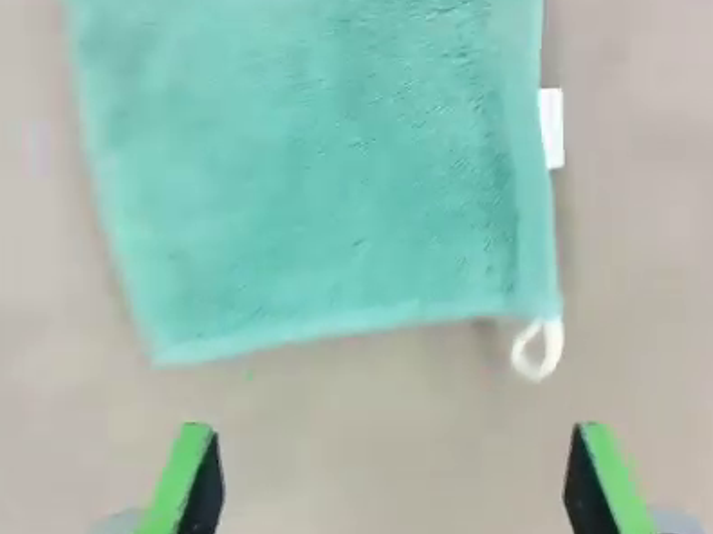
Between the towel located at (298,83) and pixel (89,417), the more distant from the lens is pixel (89,417).
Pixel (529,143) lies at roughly 24.5 cm from the camera.
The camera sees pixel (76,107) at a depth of 24.3 cm.
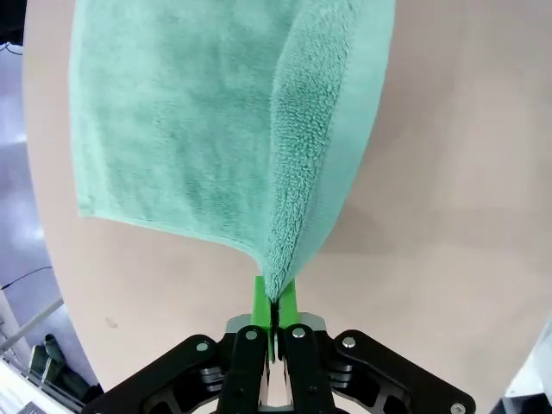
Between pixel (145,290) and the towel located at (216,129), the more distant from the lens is pixel (145,290).
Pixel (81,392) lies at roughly 217.6 cm from the camera.
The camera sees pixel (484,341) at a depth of 23.5 cm.
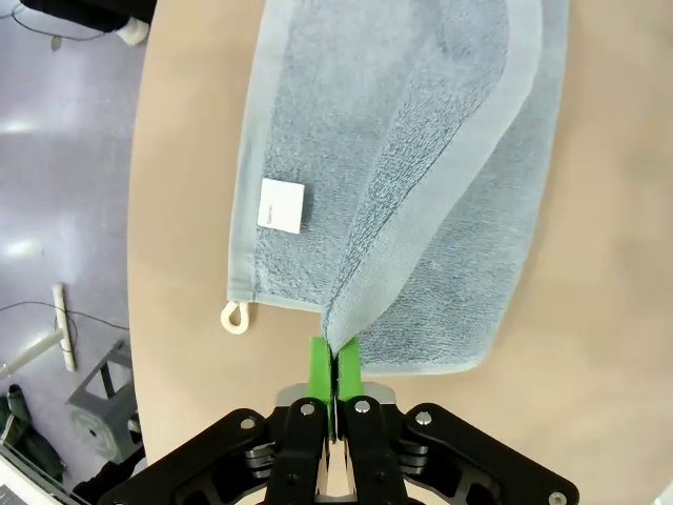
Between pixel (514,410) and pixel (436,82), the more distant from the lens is pixel (514,410).
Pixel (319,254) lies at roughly 24.6 cm from the camera.
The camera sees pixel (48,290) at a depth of 153.5 cm.
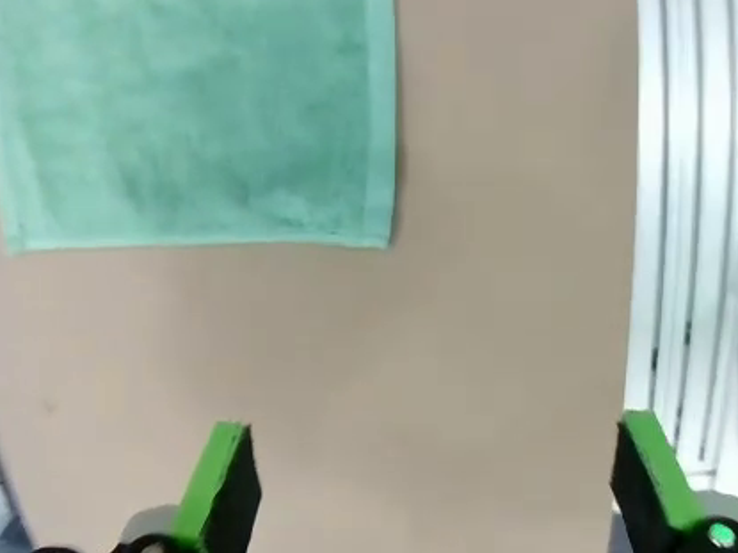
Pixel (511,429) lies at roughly 45.1 cm from the camera.
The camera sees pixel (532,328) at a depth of 42.4 cm.
